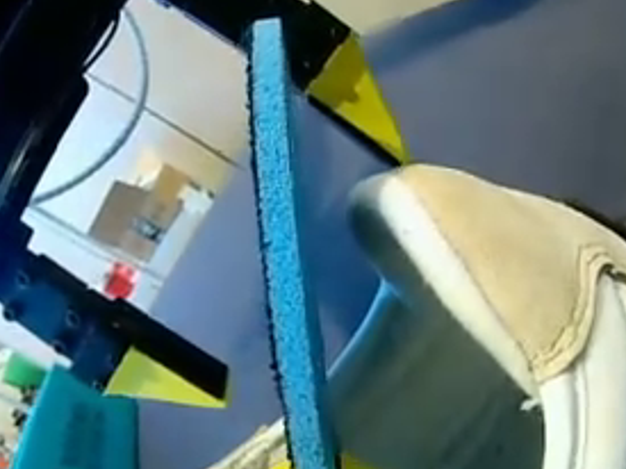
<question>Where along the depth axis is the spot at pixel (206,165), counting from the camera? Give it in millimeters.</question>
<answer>Somewhere near 2171 mm.</answer>
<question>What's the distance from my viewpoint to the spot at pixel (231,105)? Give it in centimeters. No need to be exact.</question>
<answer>The spot at pixel (231,105) sits about 209 cm away.</answer>
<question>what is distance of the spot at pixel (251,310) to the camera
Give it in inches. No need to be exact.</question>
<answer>Looks like 18 in.</answer>
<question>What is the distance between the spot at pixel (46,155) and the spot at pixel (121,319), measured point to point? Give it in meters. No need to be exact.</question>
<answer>They're about 0.06 m apart.</answer>
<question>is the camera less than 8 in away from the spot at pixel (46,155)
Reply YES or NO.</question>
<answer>YES.</answer>
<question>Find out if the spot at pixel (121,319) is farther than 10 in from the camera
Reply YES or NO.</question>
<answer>NO.</answer>
